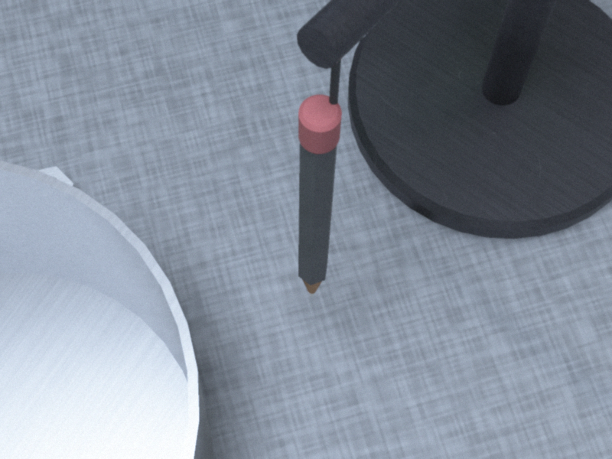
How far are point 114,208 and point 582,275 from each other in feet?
0.642

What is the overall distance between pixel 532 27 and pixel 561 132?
6.3 centimetres

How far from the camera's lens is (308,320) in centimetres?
41.4

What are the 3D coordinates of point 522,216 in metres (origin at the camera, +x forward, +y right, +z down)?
(0.418, 0.087, -0.005)

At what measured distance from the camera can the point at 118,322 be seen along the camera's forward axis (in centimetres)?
40.8

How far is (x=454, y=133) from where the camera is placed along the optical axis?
17.04 inches

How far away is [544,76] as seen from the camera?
0.444 meters

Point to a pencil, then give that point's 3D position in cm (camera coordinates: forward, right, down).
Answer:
(316,185), at (28.0, 0.3, -1.2)

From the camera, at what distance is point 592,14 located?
45.8 cm

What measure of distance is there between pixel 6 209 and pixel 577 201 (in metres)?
0.224

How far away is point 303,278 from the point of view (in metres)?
0.350

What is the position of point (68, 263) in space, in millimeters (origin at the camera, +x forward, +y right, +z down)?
(397, -91, 13)

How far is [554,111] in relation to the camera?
43.8 centimetres

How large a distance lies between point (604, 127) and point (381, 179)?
0.097m

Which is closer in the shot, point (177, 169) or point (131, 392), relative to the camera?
point (131, 392)

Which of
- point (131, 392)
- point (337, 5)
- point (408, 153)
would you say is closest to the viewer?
point (337, 5)

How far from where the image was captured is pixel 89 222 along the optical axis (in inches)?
13.53

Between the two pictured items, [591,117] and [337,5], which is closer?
[337,5]
